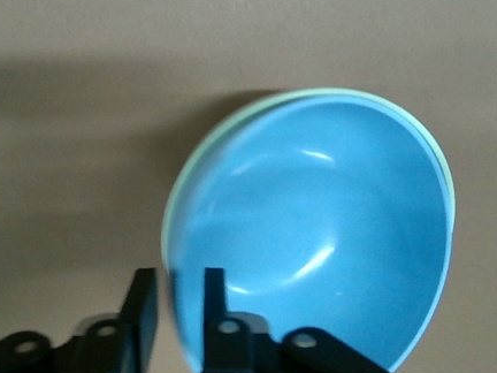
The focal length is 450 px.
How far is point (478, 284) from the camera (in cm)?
28.5
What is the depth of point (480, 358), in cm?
30.3
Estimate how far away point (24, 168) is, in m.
0.226
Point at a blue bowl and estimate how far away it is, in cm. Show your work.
Position in the image: (315, 195)
Opposite edges: (162, 232), (452, 229)
Size in the image = √((452 − 162)² + (232 − 229)²) = 290 px
Actual size ≈ 12.8 cm
Depth = focal length × actual size ÷ size in the image = 450 × 12.8 ÷ 290 = 19.9 cm
